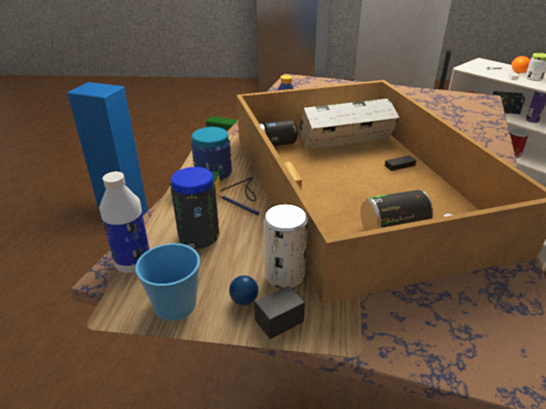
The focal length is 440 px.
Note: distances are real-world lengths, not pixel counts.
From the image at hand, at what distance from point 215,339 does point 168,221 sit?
305 millimetres

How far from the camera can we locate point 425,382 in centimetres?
57.1

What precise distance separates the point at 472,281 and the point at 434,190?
272 mm

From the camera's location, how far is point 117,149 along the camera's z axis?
2089 millimetres

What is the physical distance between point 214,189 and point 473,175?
0.516 metres

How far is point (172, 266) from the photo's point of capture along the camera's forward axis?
683 mm

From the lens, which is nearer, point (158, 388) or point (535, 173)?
point (158, 388)

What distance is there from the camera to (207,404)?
1.500 m

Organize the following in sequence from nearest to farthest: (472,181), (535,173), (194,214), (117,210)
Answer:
(117,210)
(194,214)
(472,181)
(535,173)

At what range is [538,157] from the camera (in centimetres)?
193.5

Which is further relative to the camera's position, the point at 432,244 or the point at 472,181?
the point at 472,181

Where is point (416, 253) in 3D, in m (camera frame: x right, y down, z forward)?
(0.219, 0.075, 0.678)

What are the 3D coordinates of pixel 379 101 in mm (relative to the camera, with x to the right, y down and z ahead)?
(265, -257, 1111)

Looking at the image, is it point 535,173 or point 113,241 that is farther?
point 535,173

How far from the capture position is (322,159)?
1060 mm

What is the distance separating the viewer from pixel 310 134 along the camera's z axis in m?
1.057

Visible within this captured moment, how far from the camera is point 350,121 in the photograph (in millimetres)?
1062

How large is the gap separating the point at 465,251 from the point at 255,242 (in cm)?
35.2

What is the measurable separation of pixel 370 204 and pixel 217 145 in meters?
0.349

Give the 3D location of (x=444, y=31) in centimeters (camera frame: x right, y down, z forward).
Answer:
(97.7, -99.1, 253.8)

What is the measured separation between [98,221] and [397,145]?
1.779 meters

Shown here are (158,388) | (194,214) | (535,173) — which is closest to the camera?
(194,214)

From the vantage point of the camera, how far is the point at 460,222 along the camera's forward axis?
66.7cm
